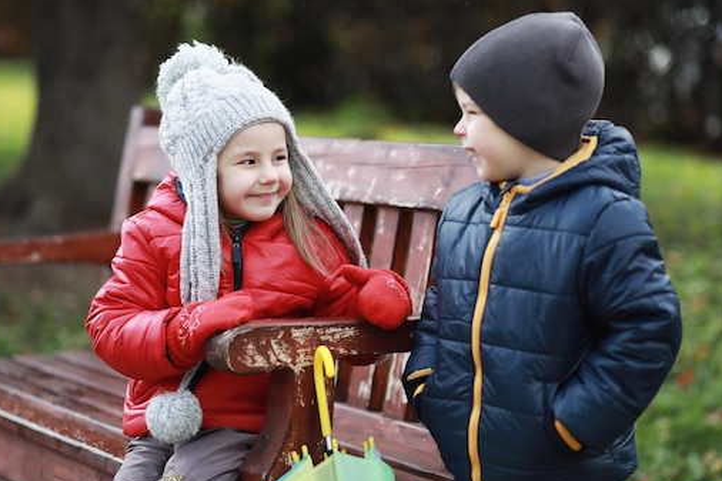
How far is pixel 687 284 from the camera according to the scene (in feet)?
22.6

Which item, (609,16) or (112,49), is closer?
(112,49)

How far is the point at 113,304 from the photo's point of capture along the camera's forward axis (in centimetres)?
274

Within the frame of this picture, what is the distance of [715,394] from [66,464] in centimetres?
322

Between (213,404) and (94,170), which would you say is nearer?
(213,404)

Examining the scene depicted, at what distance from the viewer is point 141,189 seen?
175 inches

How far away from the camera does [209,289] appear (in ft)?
8.91

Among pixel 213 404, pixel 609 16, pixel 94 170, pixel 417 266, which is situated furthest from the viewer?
pixel 609 16

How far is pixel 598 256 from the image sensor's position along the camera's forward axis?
2.33 m

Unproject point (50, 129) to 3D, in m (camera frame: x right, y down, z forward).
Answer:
(-2.23, -0.80, 8.81)

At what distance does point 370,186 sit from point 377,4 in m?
10.5

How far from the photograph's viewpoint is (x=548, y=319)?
93.7 inches

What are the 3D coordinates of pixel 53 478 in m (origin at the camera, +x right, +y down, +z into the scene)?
(-0.81, 0.63, 3.22)

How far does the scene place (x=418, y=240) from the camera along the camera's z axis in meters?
3.34

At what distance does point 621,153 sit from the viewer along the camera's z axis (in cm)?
247

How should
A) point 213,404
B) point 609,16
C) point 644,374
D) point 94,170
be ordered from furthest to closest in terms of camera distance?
point 609,16 → point 94,170 → point 213,404 → point 644,374

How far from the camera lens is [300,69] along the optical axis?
1470 centimetres

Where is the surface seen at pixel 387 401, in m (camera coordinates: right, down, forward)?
(0.07, 0.44, 3.36)

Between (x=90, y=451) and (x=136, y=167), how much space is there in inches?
62.0

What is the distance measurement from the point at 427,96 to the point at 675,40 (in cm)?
288

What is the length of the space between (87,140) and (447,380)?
6.69 m

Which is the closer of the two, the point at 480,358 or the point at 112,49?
the point at 480,358

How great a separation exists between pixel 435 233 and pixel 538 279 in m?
0.90
